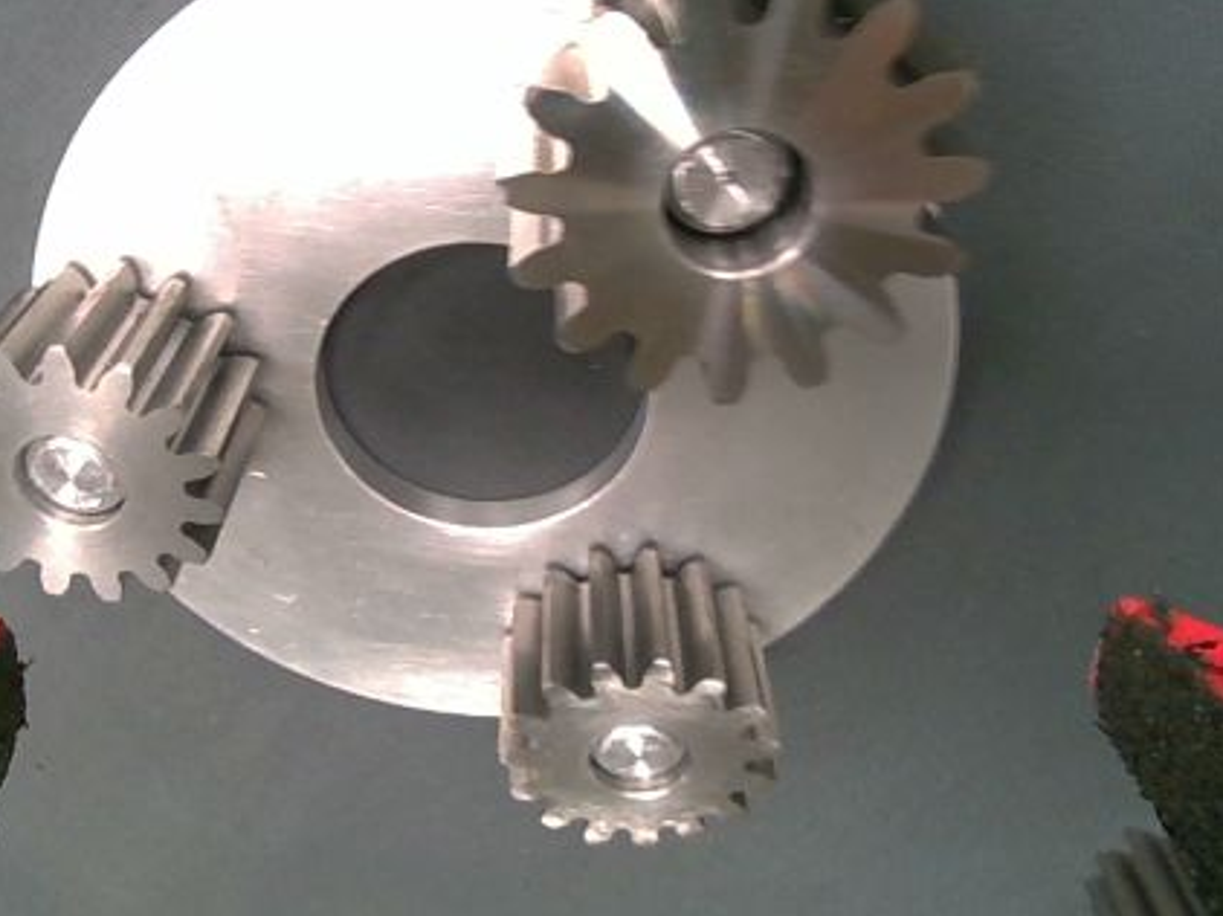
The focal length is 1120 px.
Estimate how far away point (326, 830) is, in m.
0.233
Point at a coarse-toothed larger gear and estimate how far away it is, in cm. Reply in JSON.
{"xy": [728, 189], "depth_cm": 12.1}
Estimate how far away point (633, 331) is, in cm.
12.8
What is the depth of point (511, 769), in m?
0.172
